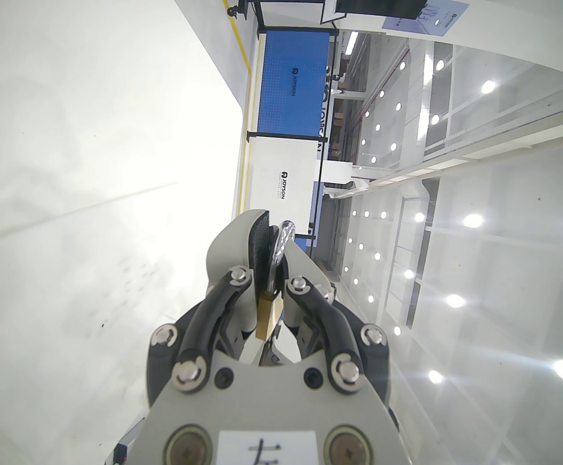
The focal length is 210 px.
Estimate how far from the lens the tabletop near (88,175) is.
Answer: about 7.1 inches
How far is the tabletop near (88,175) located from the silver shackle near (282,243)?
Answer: about 7.6 inches
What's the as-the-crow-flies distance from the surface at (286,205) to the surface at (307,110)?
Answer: about 52.6 inches
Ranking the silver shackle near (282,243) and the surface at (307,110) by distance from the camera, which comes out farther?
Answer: the surface at (307,110)
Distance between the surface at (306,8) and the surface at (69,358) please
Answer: about 139.0 inches
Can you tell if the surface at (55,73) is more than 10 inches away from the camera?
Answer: no
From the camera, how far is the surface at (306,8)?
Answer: about 90.7 inches
